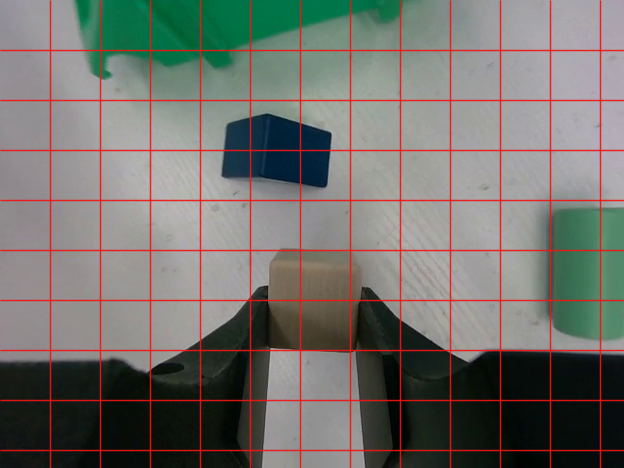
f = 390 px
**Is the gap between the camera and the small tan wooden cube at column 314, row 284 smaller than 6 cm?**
Nope

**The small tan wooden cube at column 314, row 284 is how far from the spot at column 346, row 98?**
Somewhere around 12.2 cm.

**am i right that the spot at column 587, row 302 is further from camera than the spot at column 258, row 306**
Yep

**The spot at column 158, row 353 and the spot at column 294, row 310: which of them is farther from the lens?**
Farther: the spot at column 158, row 353

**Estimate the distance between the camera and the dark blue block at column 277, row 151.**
Approximately 18.6 cm.

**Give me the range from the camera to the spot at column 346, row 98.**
About 20.3 cm from the camera.

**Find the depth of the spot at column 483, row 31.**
Estimated at 19.5 cm.

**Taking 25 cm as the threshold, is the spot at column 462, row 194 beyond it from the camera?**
Nope

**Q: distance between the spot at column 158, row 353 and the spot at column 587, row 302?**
I'd say 22.2 cm.

